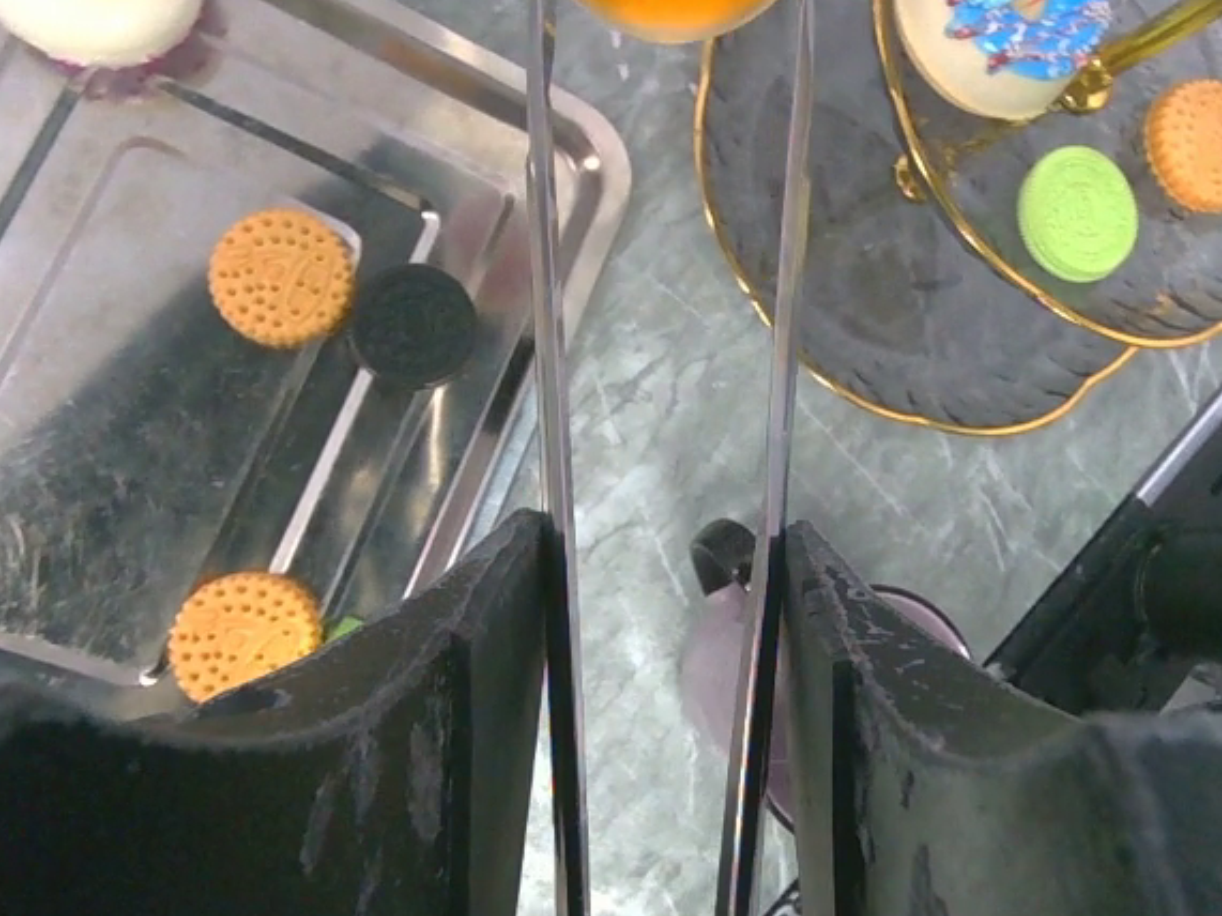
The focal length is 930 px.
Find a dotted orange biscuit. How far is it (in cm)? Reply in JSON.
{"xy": [279, 268], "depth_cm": 32.8}
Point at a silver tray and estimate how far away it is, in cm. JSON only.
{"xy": [78, 454], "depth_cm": 31.5}
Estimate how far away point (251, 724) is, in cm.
6.7
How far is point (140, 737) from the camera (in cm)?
4.0
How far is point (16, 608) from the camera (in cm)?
30.6
